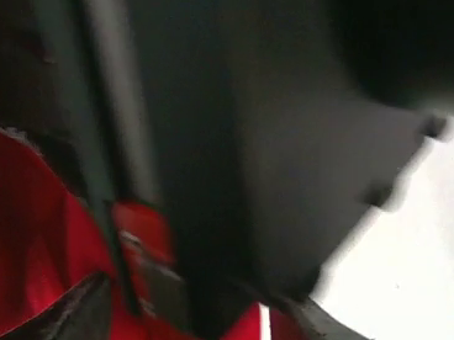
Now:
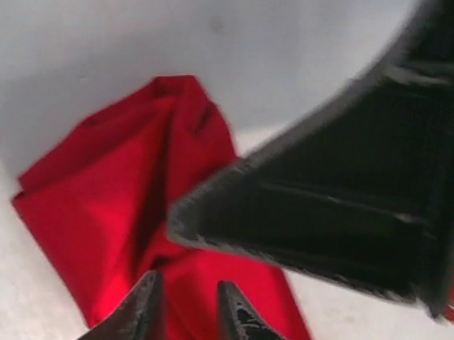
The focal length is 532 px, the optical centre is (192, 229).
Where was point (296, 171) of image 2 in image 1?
moved
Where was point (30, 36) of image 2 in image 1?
out of view
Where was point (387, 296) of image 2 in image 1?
moved
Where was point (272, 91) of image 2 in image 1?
out of view
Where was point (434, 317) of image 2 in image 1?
moved
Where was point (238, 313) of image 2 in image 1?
on the gripper
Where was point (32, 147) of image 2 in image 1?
out of view
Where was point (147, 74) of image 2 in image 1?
out of view
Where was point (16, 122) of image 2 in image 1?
out of view
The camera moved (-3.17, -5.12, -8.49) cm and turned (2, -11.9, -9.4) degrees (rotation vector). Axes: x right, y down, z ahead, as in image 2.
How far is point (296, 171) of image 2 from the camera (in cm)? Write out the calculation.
Match in image 1: it moved, so can't triangulate
Depth ≈ 16.0 cm
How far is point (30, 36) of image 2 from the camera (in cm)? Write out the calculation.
Match in image 1: out of view, so can't triangulate
Depth ≈ 19.5 cm
